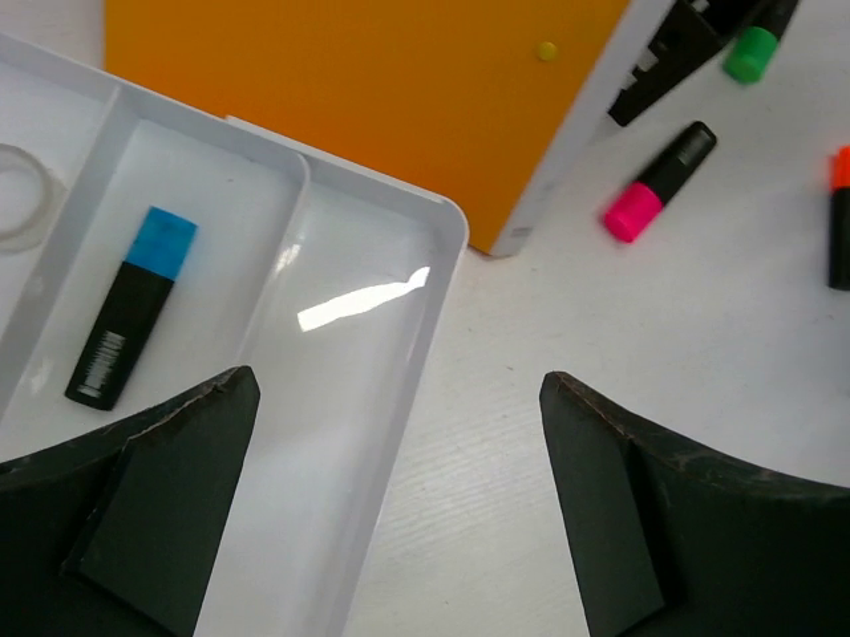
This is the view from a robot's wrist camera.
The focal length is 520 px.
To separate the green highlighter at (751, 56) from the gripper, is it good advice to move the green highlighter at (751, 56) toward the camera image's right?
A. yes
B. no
A

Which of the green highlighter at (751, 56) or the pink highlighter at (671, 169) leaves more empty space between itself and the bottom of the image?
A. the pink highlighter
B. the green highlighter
B

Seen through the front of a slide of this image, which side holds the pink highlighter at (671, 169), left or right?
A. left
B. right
B

